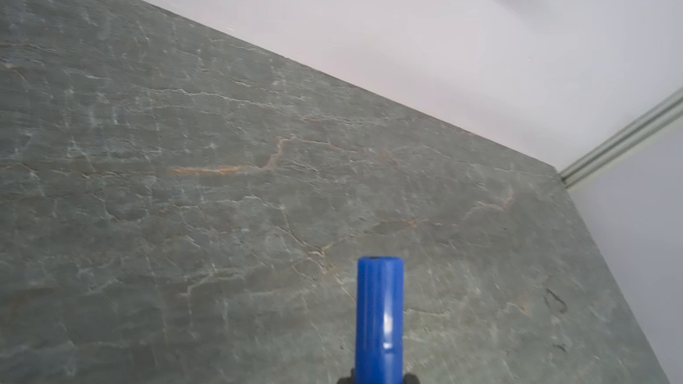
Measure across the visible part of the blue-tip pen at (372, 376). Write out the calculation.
Actual span ≈ 1.2 cm
Edge pixels: (355, 376), (402, 376)
Span in pixels = 402 − 355 = 47 px
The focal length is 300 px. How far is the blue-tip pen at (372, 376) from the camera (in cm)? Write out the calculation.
Distance from the camera = focal length × actual span ÷ span in pixels = 300 × 1.2 ÷ 47 = 7.7 cm
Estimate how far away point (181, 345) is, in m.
0.189
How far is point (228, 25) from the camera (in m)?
0.341
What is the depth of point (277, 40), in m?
0.364
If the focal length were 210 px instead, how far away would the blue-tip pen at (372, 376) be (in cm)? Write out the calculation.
Distance from the camera = focal length × actual span ÷ span in pixels = 210 × 1.2 ÷ 47 = 5.4 cm
